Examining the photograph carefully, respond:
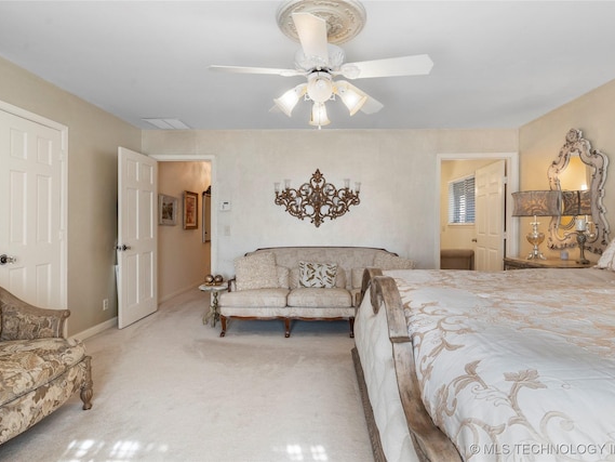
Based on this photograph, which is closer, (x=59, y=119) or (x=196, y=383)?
(x=196, y=383)

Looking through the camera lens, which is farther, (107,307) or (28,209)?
(107,307)

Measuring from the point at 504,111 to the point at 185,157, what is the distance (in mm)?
3908

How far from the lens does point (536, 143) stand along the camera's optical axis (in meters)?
3.94

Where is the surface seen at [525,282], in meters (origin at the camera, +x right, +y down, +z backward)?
(1.26, 0.30, -1.94)

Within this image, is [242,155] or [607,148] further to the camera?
[242,155]

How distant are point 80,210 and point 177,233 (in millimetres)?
2275

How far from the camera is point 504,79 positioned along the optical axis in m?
2.87

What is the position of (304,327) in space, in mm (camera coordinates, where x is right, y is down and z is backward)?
(-33, 1096, -3932)

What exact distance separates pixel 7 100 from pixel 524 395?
3670 mm

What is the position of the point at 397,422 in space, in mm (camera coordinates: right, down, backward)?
(337, 716, -1277)

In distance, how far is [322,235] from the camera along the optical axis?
455 cm

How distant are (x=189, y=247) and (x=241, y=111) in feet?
10.6

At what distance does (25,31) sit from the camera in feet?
7.54

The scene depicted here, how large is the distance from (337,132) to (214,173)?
172 cm

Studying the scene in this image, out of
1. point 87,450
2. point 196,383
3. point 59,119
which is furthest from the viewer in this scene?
point 59,119

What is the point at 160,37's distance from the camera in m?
2.32

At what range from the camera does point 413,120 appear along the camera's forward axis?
405cm

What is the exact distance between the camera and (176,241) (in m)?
5.75

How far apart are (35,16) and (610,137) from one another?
4.30m

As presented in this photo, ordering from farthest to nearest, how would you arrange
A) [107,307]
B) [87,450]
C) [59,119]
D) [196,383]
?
[107,307], [59,119], [196,383], [87,450]

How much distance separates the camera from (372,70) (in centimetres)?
195

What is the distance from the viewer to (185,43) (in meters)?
2.40
